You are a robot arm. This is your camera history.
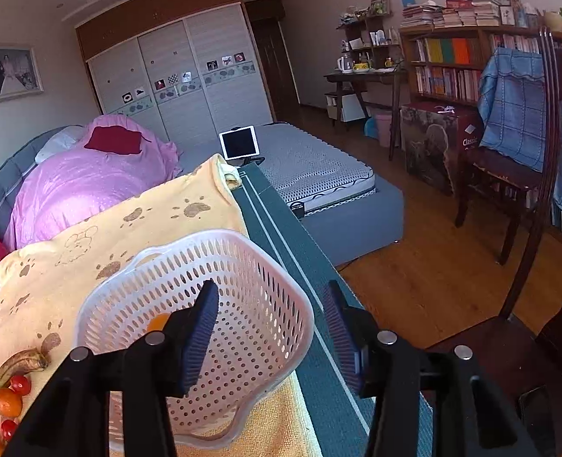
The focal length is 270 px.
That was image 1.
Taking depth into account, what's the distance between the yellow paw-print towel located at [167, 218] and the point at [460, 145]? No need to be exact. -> 1.59 m.
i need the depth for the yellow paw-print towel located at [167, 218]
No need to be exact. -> 0.40 m.
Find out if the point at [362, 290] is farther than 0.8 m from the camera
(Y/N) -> Y.
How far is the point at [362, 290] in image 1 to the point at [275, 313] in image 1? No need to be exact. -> 0.99 m.
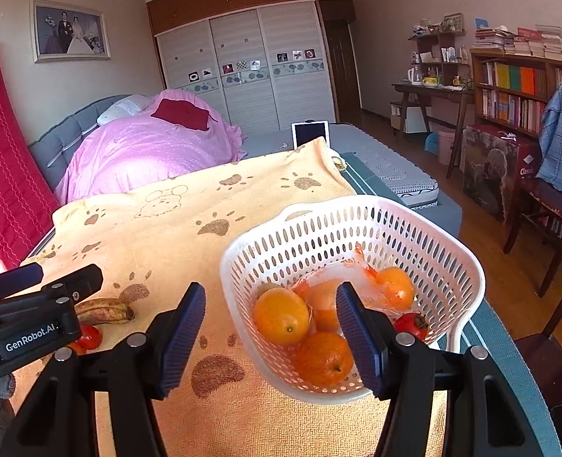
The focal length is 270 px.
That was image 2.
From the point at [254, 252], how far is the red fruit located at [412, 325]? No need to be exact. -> 0.14 m.
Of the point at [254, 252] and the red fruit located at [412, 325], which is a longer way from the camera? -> The point at [254, 252].
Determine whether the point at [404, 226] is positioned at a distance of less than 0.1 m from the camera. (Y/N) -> N.
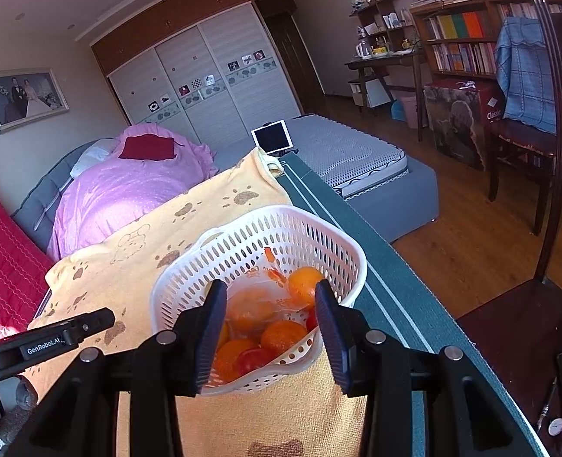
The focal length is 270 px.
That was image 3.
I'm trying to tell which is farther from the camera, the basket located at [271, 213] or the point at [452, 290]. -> The point at [452, 290].
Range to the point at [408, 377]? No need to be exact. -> 0.06 m.
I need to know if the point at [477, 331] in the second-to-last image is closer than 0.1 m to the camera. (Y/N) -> N.
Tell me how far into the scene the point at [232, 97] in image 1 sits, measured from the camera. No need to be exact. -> 3.36 m.
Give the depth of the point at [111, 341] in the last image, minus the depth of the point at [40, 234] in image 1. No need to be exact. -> -0.57 m.
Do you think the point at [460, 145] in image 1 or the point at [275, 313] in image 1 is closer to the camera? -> The point at [275, 313] in image 1.
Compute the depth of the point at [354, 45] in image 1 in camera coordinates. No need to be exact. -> 2.41 m.
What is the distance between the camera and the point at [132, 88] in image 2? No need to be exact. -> 2.38 m.
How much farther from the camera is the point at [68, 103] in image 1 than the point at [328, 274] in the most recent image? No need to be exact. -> 1.84 m.
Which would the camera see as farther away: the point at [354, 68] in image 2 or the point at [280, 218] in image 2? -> The point at [354, 68] in image 2.
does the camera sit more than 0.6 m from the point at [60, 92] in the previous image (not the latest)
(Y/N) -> Y.
